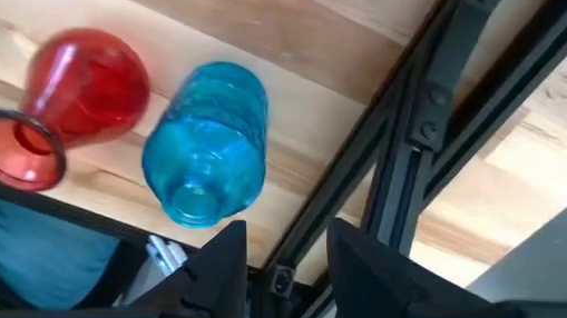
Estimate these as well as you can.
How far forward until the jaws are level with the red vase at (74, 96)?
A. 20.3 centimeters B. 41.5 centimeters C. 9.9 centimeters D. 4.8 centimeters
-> C
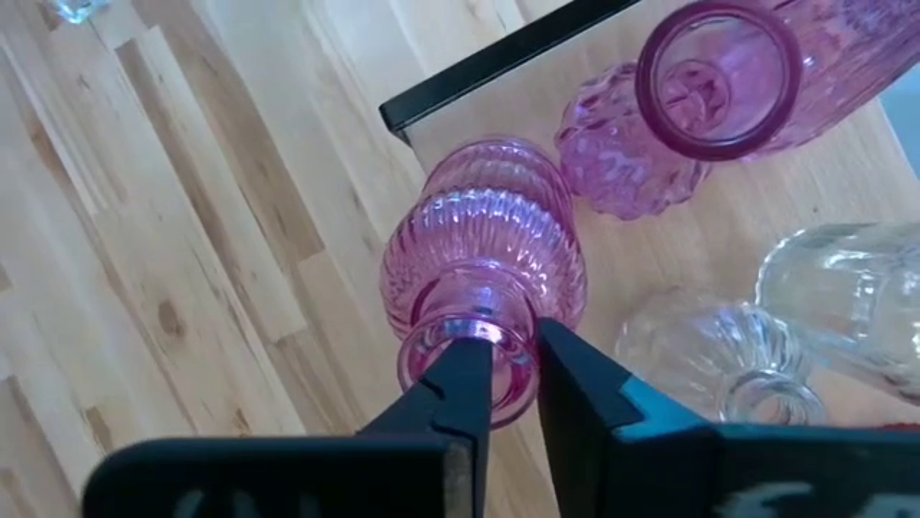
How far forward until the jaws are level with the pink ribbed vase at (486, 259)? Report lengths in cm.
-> 1.2 centimeters.
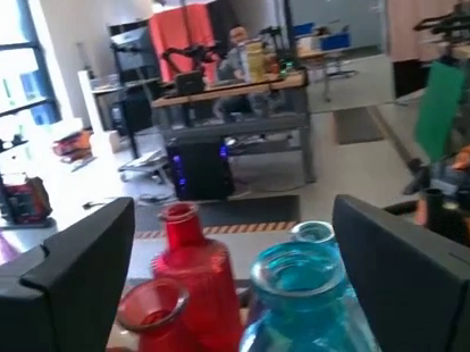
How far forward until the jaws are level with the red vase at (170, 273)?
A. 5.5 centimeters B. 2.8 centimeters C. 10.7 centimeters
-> C
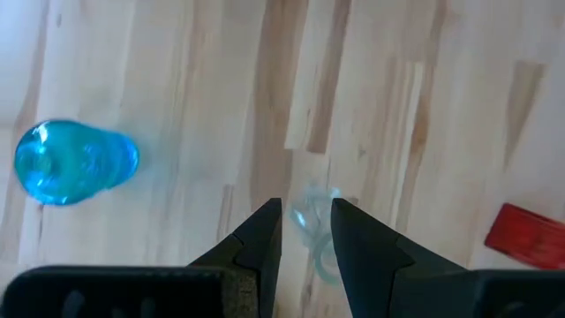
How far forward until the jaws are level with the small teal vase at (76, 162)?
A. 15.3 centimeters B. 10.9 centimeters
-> B
